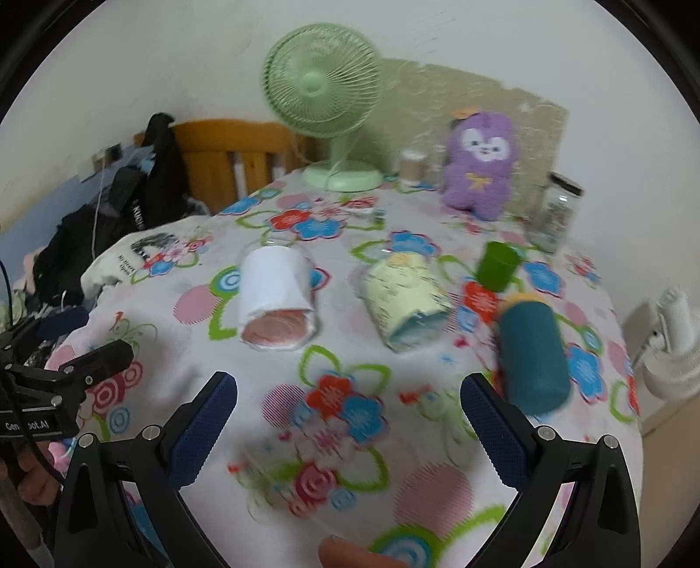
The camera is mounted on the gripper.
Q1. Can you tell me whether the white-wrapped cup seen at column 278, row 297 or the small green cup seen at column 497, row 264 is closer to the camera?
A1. the white-wrapped cup

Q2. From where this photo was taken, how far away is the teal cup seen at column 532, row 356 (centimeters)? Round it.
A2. 18 cm

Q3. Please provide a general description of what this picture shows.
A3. The picture shows a table with a floral cloth holding several cylindrical containers, a fan, a plush toy and a jar, with black gripper jaws visible in the foreground.

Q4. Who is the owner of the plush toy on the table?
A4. The owner of the plush toy cannot be determined from the photograph.

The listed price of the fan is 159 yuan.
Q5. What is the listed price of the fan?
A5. The listed price of the fan is 159 yuan.

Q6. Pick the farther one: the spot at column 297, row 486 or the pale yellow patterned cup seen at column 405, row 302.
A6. the pale yellow patterned cup seen at column 405, row 302

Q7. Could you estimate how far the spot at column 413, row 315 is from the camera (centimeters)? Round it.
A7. 19 cm

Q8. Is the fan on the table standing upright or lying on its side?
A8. The fan is standing upright.

